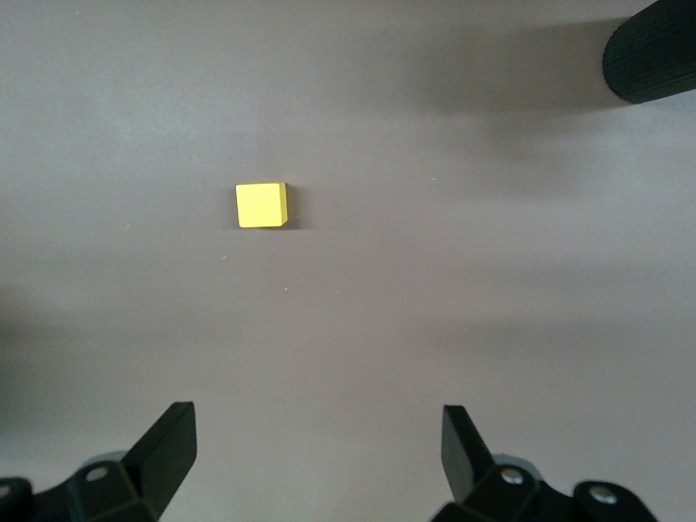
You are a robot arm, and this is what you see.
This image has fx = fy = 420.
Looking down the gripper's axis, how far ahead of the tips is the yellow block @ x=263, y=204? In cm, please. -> 32.7 cm
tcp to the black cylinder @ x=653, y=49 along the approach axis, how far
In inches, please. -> 9.5 in
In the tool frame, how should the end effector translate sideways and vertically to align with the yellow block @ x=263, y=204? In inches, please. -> 3.3 in left / 3.5 in up
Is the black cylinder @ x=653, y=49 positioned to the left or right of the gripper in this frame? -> right
